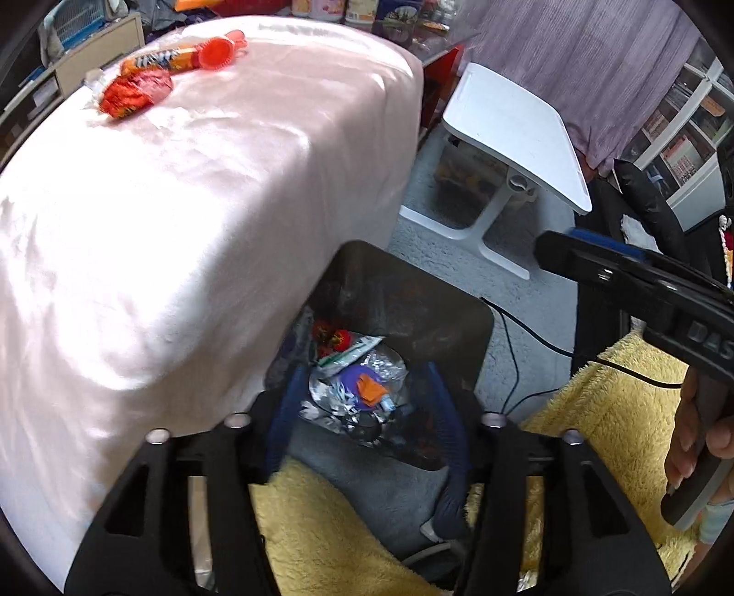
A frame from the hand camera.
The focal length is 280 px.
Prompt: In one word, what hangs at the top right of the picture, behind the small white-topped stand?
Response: Curtain

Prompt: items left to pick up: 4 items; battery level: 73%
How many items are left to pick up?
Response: There are 4 items left to pick up.

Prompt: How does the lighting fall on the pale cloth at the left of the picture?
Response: It is brightly lit, with some parts nearly washed out to white.

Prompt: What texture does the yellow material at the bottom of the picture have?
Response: Fluffy, towel-like pile

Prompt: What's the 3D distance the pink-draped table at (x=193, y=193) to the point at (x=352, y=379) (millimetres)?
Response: 375 mm

